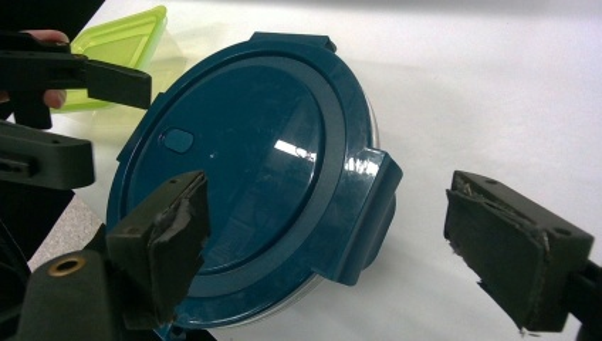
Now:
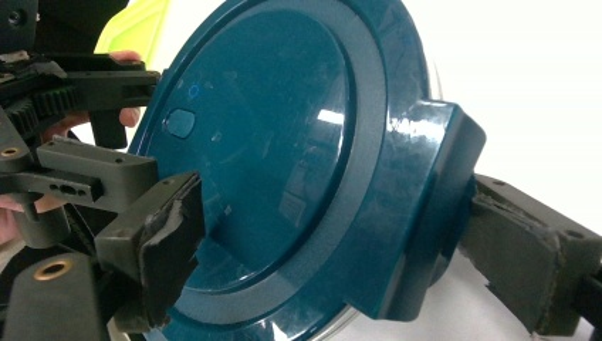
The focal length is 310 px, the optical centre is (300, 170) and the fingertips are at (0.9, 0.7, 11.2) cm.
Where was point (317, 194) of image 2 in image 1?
[296, 203]
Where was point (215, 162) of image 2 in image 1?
[212, 175]
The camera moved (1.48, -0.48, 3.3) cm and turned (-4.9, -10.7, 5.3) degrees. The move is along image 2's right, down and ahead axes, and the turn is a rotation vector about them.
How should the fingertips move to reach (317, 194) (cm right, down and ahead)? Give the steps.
In image 1: (296, 203)
Lens distortion: small
Without the rotation = (296, 203) rotated by (4.9, 10.7, -5.3) degrees = (356, 174)
Shift in x = 356 - 317 = 39 px
Pixels from centre = 356 - 300 = 56 px
Depth = (focal length * move right - pixels from centre * move ahead) / shift = (310 * 1.48 - 56 * 3.3) / 39 = (458.8 - 184.8) / 39 = 274 / 39 = 7.0 cm
Right of the camera = (x - centre x) * depth / focal length = (317 - 300) * 7.0 / 310 = 0.4 cm
Down from the camera = (y - centre y) * depth / focal length = (194 - 170) * 7.0 / 310 = 0.5 cm
From the fingertips = (right, down, depth) - fingertips = (0.4, 0.5, 7.0) - (0.9, 0.7, 11.2) = (-0.5, -0.2, -4.2) cm
Is that point where the fingertips would close? maybe
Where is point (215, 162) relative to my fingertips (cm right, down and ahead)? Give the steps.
In image 1: (212, 175)
Lens distortion: small
Without the rotation = (212, 175) rotated by (4.9, 10.7, -5.3) degrees = (272, 154)
Shift in x = 272 - 215 = 57 px
Pixels from centre = 272 - 300 = -28 px
Depth = (focal length * move right - pixels from centre * move ahead) / shift = (310 * 1.48 - (-28) * 3.3) / 57 = (458.8 - (-92.4)) / 57 = 551.2 / 57 = 9.7 cm
Right of the camera = (x - centre x) * depth / focal length = (215 - 300) * 9.7 / 310 = -2.7 cm
Down from the camera = (y - centre y) * depth / focal length = (162 - 170) * 9.7 / 310 = -0.3 cm
From the fingertips = (right, down, depth) - fingertips = (-2.7, -0.3, 9.7) - (0.9, 0.7, 11.2) = (-3.6, -1.0, -1.5) cm
Is that point where the fingertips would close? maybe
